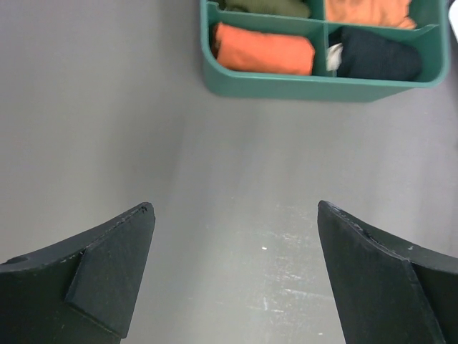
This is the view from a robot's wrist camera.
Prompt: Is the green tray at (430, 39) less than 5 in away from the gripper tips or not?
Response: no

